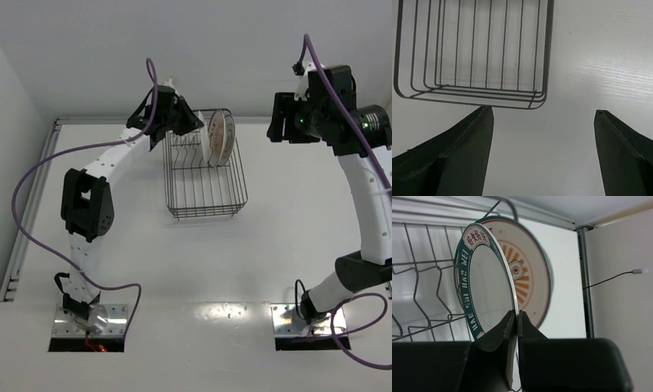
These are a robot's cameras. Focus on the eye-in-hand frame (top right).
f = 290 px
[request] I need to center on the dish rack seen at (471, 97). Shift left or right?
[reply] My answer: left.
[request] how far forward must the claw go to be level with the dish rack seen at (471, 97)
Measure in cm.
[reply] 24.6 centimeters ahead.
